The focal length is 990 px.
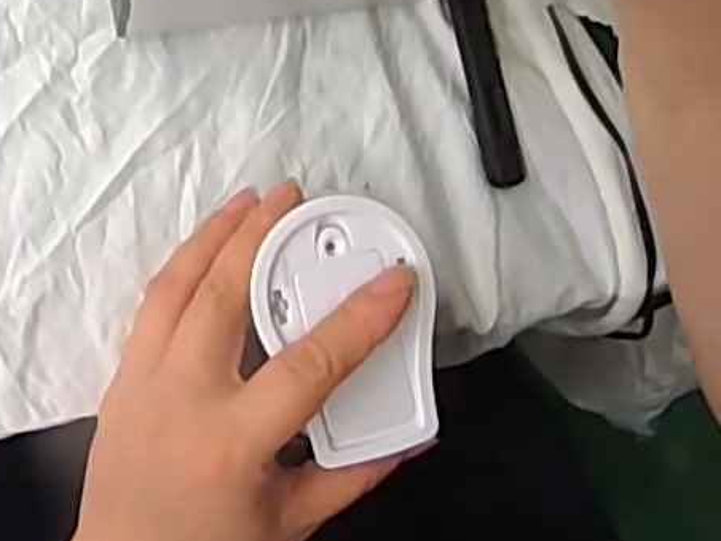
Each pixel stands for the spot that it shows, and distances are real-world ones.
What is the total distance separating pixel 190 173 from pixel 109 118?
0.120 ft

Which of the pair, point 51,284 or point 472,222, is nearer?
point 51,284

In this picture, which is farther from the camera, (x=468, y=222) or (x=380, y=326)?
(x=468, y=222)

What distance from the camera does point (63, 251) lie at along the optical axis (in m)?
0.358

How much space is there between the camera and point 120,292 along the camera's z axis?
1.191 feet

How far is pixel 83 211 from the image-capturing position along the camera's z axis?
361 millimetres

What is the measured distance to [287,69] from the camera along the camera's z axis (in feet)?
1.262

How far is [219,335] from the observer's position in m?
0.321

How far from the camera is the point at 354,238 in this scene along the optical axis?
33.5 cm

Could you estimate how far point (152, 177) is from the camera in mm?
370

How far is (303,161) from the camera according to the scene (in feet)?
1.265

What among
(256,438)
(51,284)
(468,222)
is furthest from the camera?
(468,222)

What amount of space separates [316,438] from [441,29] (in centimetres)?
17.1

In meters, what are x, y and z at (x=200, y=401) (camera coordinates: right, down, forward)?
(-0.052, 0.042, 0.316)

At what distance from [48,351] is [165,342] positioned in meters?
0.058

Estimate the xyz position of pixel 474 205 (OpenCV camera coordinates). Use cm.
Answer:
(4.4, -2.5, 39.7)

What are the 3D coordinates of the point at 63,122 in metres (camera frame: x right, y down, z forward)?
(-0.110, -0.055, 0.361)

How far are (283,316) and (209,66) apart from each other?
0.110 m

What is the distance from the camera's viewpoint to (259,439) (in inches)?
12.10

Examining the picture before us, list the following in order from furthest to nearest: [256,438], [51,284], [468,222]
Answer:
[468,222] → [51,284] → [256,438]

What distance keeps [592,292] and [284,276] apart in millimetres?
144

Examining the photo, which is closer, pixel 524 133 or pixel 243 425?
pixel 243 425

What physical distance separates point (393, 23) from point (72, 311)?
16.8 centimetres
